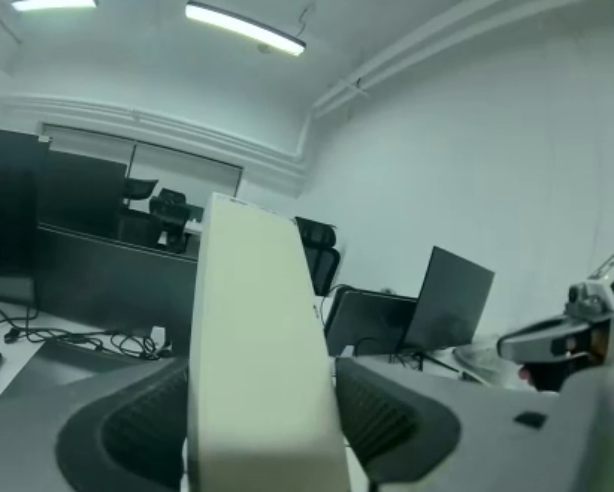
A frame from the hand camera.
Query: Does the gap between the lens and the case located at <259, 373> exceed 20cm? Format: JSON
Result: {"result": false}
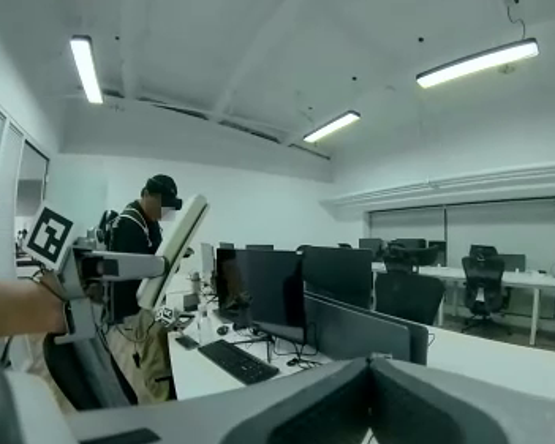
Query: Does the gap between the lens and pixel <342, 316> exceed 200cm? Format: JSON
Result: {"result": false}
